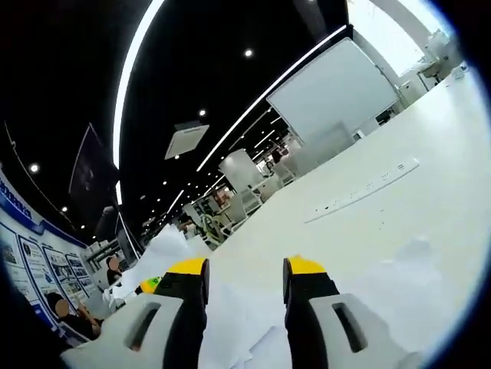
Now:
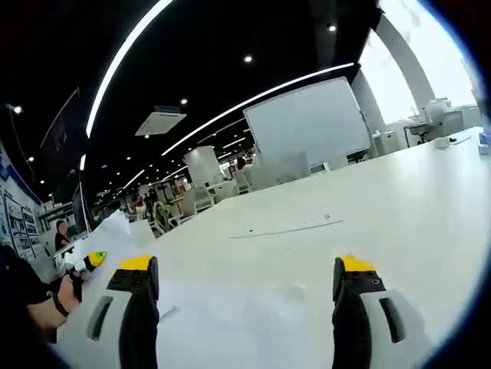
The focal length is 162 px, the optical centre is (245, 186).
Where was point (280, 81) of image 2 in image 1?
[286, 64]
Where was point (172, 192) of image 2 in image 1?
[217, 203]
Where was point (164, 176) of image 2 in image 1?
[205, 190]
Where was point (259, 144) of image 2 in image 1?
[294, 128]
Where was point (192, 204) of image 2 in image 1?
[241, 207]
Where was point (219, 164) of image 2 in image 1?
[255, 165]
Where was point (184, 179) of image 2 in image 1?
[225, 188]
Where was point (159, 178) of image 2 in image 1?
[201, 194]
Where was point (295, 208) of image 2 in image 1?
[362, 172]
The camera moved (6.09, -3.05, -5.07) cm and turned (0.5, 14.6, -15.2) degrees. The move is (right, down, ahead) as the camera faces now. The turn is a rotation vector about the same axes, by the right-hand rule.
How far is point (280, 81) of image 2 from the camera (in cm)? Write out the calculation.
Same point in image 1: (286, 64)
Lens distortion: too large to triangulate
Depth by eye ~ 347.5 cm
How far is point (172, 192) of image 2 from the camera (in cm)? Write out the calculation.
Same point in image 1: (217, 203)
Lens distortion: too large to triangulate
Depth by eye ~ 488.8 cm
